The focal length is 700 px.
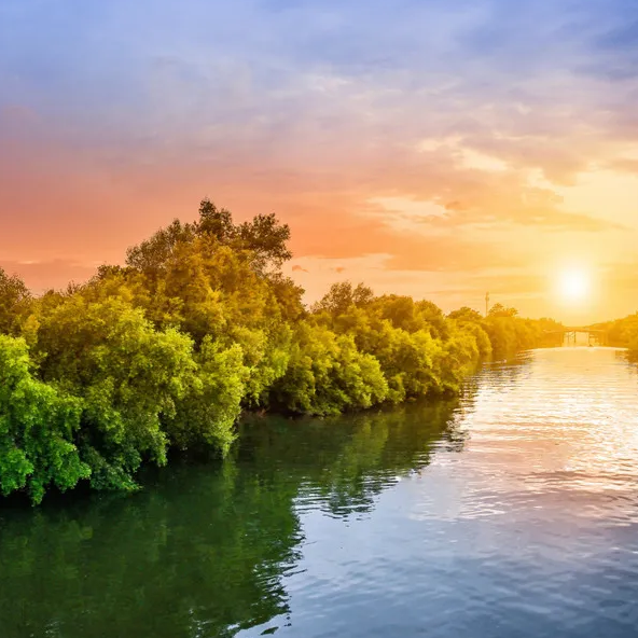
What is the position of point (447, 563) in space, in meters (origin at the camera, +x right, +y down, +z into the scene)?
(6.02, 11.41, 32.77)

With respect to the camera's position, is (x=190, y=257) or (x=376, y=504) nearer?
(x=376, y=504)

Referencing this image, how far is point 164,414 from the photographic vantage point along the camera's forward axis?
48746 millimetres

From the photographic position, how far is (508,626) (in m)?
26.5

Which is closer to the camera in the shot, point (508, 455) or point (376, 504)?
point (376, 504)

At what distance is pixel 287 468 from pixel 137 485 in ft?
42.0

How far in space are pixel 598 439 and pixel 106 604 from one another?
5030cm

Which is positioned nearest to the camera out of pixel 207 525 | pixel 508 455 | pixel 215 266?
pixel 207 525

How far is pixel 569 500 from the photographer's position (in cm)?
4355

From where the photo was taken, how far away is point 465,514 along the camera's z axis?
4050 centimetres

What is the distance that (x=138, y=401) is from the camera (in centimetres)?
4439

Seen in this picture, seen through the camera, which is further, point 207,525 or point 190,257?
point 190,257

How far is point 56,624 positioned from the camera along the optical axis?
1061 inches

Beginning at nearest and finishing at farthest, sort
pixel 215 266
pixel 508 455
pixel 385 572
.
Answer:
pixel 385 572
pixel 508 455
pixel 215 266

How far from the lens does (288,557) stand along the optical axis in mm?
34037

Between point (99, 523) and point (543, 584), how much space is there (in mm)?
23726

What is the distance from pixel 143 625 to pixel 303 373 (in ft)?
171

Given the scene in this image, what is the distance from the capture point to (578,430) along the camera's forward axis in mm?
70188

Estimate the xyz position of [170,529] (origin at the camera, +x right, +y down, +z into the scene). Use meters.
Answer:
(-8.17, 11.62, 38.86)

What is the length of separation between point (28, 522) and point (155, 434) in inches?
357

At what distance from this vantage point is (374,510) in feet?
137

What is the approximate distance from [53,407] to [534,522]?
27.3 meters

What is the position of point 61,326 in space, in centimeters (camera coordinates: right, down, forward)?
(-1649, 46, 4540)
